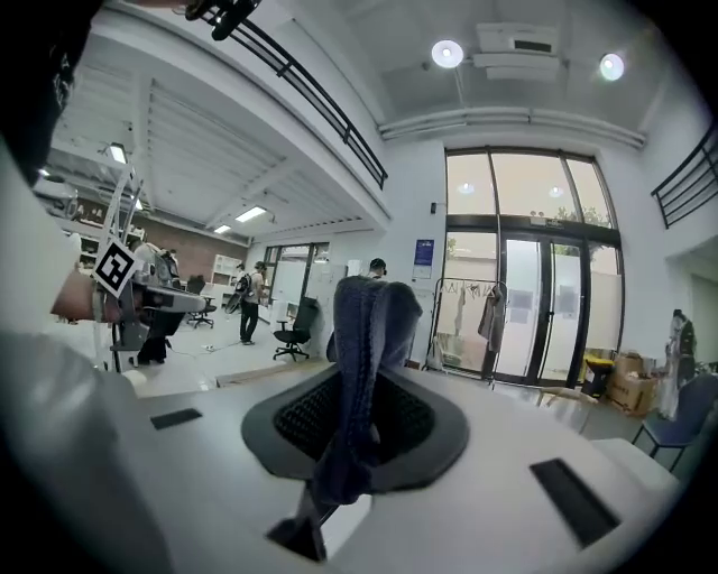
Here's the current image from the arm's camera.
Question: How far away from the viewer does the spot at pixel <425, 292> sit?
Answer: 2.53m

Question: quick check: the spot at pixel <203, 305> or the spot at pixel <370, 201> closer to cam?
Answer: the spot at pixel <370, 201>

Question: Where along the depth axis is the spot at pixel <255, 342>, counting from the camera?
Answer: 3.07m

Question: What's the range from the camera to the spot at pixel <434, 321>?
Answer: 2.50m

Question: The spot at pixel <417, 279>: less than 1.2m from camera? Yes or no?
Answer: no

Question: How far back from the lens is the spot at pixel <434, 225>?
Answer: 2.61m

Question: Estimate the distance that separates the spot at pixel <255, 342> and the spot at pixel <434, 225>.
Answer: 4.04m

